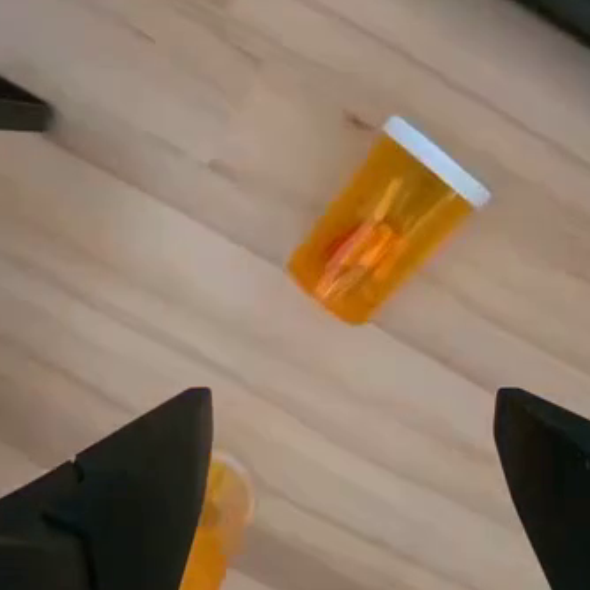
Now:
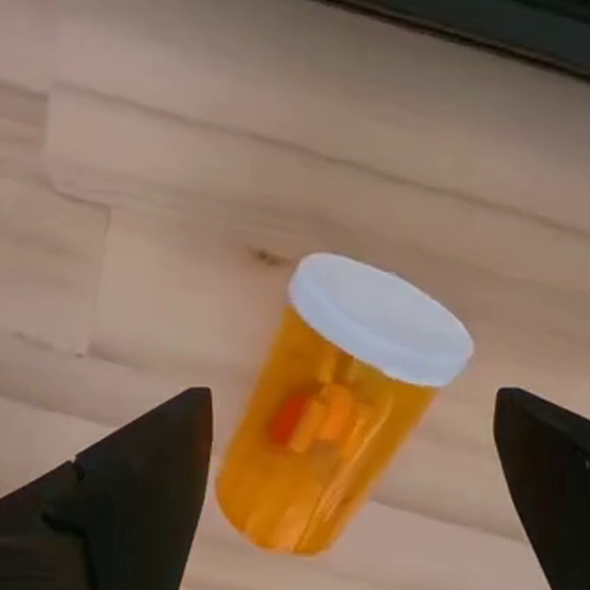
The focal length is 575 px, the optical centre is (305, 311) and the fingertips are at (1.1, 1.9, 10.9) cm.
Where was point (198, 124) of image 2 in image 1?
[339, 17]
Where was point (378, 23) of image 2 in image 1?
out of view
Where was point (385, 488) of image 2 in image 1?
[390, 316]
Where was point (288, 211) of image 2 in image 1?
[381, 92]
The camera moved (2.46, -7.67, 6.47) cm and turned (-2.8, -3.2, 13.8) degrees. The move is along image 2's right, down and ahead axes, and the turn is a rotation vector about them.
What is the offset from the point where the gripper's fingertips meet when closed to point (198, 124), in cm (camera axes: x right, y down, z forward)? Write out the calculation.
In image 1: (339, 17)
Lens distortion: small
Without the rotation = (339, 17) rotated by (2.8, 3.2, -13.8) degrees = (296, -23)
Disparity in y = -23 - 124 = -147 px
Pixels from centre = -23 - 311 = -334 px
Depth = (focal length × move down - pixels from centre × move ahead) / disparity = (575 × (-7.67) - (-334) × 6.47) / (-147) = (-4410.25 - (-2160.98)) / (-147) = -2249.27 / (-147) = 15.3 cm
Right of the camera = (x - centre x) × depth / focal length = (198 - 305) × 15.3 / 575 = -2.8 cm
Down from the camera = (y - centre y) × depth / focal length = (124 - 311) × 15.3 / 575 = -5.0 cm
From the fingertips = (right, down, depth) - fingertips = (-2.8, -5.0, 15.3) - (1.1, 1.9, 10.9) = (-3.9, -6.9, 4.4) cm
Between the fingers? no
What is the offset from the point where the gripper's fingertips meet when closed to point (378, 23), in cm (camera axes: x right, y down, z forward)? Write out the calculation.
In image 1: out of view, so can't triangulate
Depth ≈ 14.2 cm
Right of the camera = (x - centre x) × depth / focal length = (378 - 305) × 14.2 / 575 = 1.8 cm
Down from the camera = (y - centre y) × depth / focal length = (23 - 311) × 14.2 / 575 = -7.1 cm
From the fingertips = (right, down, depth) - fingertips = (1.8, -7.1, 14.2) - (1.1, 1.9, 10.9) = (0.7, -9.0, 3.3) cm
Between the fingers? no
